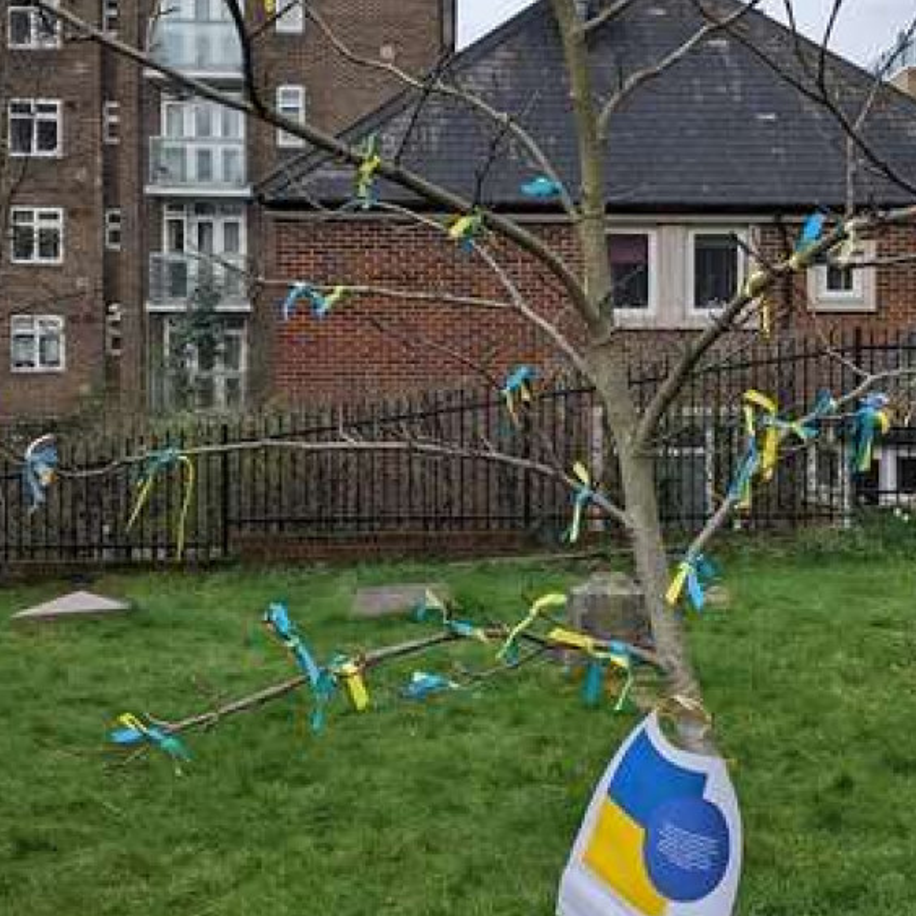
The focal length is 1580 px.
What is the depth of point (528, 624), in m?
2.77
